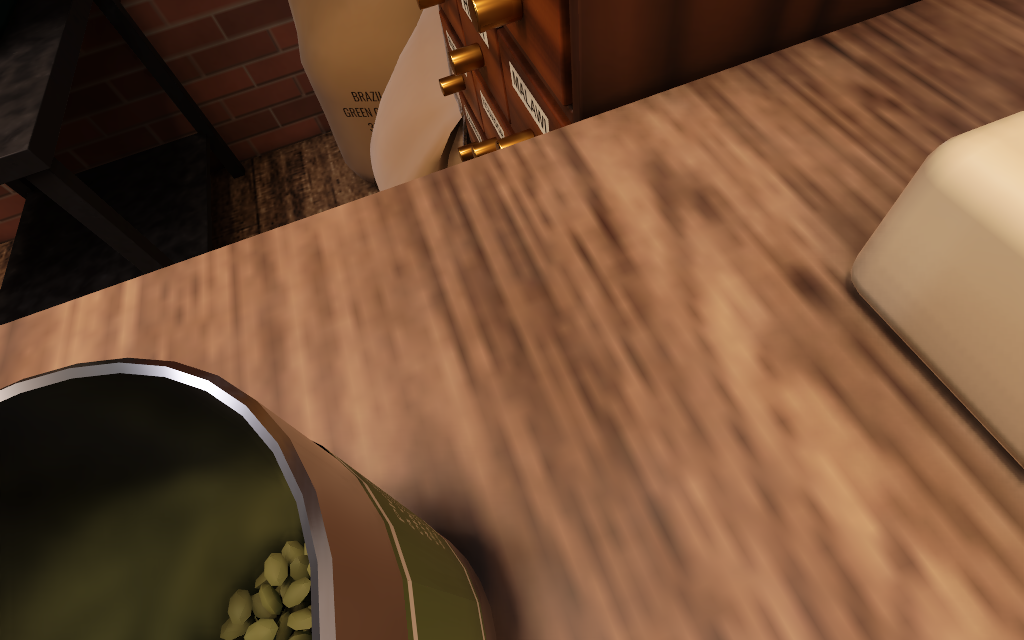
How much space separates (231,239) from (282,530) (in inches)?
65.57

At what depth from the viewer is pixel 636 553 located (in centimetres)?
15.5

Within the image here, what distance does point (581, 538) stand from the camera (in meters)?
0.159

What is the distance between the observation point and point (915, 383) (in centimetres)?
17.1

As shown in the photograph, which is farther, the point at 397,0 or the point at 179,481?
the point at 397,0

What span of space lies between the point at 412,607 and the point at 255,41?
1.823 meters

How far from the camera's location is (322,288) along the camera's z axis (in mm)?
228

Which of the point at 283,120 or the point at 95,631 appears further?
the point at 283,120

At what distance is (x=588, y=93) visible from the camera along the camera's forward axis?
0.265m

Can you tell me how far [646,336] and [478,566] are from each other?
0.101 m

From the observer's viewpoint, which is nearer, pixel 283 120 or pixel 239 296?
pixel 239 296

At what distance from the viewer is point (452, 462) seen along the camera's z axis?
0.583 ft

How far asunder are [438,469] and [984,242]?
174 millimetres

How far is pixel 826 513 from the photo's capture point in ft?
0.504

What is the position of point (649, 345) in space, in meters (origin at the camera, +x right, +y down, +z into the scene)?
(0.052, 0.010, 0.191)

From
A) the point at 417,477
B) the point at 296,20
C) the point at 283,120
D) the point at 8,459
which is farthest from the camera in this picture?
the point at 283,120

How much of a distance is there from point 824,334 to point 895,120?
0.129 m

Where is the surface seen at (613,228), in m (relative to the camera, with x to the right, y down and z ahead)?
(0.045, -0.041, 0.224)

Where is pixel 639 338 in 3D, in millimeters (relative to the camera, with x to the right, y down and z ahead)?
(49, 7, 194)

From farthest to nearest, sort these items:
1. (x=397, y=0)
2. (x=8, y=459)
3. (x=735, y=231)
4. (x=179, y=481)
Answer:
1. (x=397, y=0)
2. (x=735, y=231)
3. (x=179, y=481)
4. (x=8, y=459)

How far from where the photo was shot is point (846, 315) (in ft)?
0.614

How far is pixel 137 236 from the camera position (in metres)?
0.984

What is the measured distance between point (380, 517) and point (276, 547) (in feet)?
0.297
